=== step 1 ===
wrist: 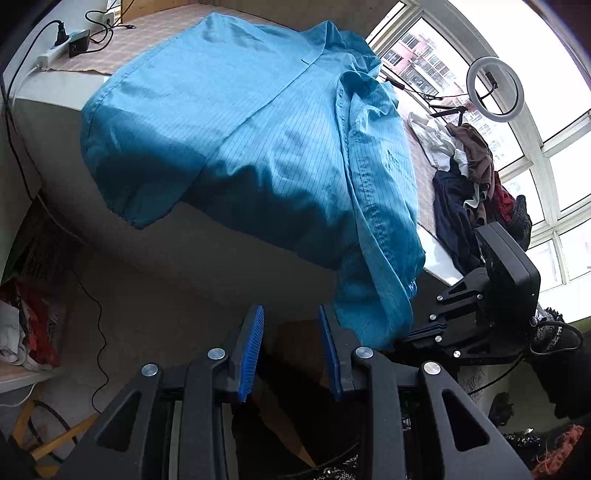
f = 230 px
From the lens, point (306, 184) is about 201 mm away.
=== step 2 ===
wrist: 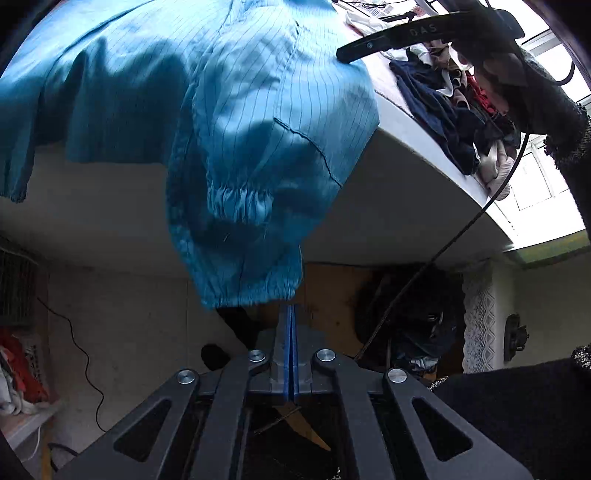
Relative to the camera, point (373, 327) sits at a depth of 582 mm.
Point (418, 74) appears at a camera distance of 246 mm.
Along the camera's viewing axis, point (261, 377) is 66 mm out.
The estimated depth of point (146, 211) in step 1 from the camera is 195 mm.
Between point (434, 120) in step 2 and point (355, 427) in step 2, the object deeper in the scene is point (434, 120) in step 2.
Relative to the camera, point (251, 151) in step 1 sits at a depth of 190 mm.
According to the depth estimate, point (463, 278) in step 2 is 688 mm from the camera.
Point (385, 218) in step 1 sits 205 mm from the camera.
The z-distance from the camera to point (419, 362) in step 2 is 526 mm.
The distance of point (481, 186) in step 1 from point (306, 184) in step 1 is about 434 mm.
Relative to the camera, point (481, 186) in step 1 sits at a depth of 356 mm.
